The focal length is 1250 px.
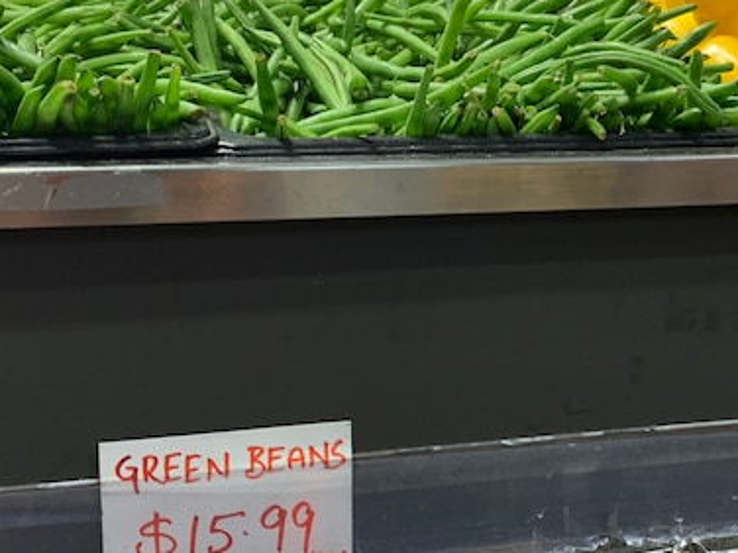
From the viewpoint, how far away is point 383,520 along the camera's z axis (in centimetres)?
107

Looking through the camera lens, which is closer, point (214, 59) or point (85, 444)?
point (85, 444)

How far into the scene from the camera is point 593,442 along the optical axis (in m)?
1.11

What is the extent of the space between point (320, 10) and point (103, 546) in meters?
0.61

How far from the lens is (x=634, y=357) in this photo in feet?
3.62

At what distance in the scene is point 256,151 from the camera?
1002 millimetres

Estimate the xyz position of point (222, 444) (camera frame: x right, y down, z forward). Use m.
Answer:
(-0.12, 0.14, 1.03)

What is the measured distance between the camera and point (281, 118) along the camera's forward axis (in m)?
1.04

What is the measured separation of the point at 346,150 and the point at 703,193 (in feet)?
1.01

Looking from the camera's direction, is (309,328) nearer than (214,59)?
Yes

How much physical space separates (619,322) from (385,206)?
0.25m

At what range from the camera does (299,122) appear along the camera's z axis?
1096mm

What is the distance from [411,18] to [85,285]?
514 mm

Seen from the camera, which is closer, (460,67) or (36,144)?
(36,144)

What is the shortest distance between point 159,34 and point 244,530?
0.48 metres

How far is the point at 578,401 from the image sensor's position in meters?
1.10

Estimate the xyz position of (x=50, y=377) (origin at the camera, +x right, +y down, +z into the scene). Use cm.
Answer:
(-24, 8, 99)

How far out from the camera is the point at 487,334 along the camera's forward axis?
3.48ft

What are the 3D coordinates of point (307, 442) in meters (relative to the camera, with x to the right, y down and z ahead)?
(-0.05, 0.14, 1.04)

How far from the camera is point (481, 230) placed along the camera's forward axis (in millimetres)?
1031

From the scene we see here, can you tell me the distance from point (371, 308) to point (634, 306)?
0.78 feet
